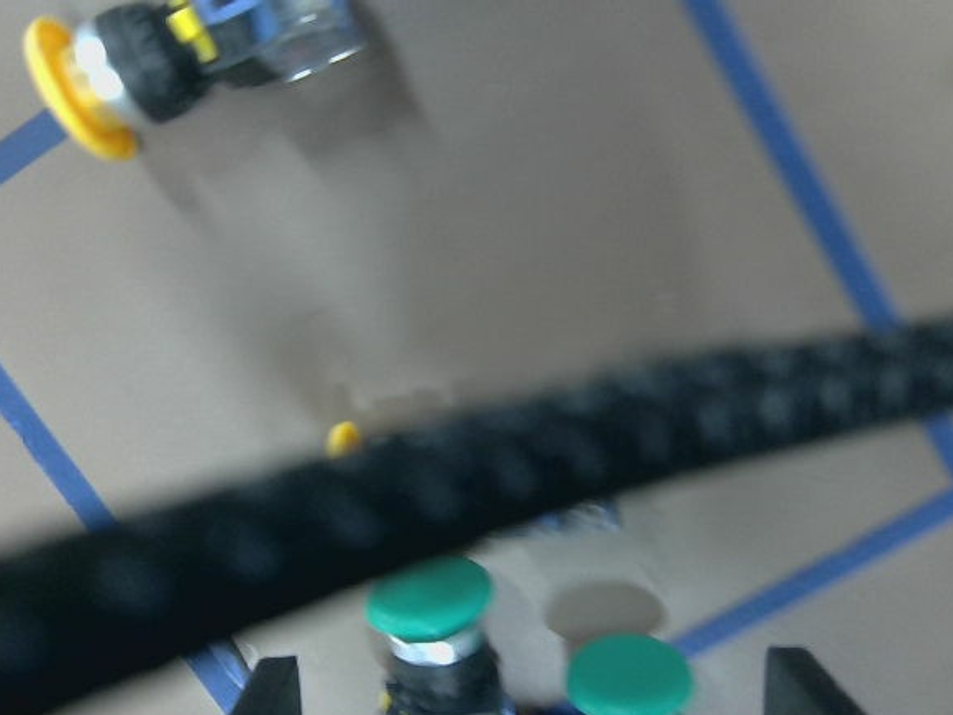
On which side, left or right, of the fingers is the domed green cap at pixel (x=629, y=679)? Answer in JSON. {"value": "right"}
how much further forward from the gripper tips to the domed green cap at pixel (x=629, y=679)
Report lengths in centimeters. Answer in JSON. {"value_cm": 8}
